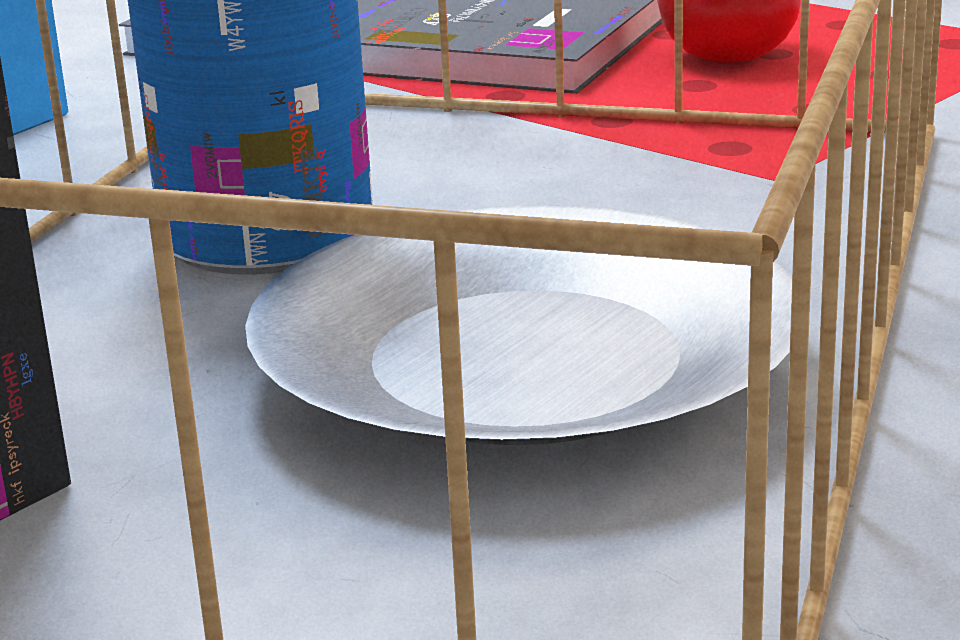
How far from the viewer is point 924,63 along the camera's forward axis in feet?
1.966

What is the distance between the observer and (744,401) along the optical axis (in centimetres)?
46.9

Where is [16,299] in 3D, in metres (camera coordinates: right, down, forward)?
(-0.112, -0.005, 0.416)

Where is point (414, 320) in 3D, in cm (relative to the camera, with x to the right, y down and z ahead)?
(-2.0, 0.0, 51.7)

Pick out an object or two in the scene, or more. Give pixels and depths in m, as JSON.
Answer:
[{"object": "plate", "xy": [516, 333], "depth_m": 0.506}]

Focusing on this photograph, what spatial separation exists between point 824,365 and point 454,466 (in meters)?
0.107

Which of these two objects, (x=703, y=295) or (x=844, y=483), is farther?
(x=703, y=295)

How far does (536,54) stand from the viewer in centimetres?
73.0

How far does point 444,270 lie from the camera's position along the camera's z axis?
263mm

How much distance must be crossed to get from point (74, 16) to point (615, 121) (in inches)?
13.27

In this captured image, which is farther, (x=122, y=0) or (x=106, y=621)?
(x=122, y=0)

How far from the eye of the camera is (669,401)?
1.456ft

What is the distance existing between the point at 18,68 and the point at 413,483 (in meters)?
0.350

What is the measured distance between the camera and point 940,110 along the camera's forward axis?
687 mm

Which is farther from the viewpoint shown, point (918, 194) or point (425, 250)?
point (918, 194)

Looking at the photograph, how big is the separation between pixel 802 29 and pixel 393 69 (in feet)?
0.632

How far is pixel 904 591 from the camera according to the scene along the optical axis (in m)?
0.384

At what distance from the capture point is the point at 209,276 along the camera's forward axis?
1.856 feet
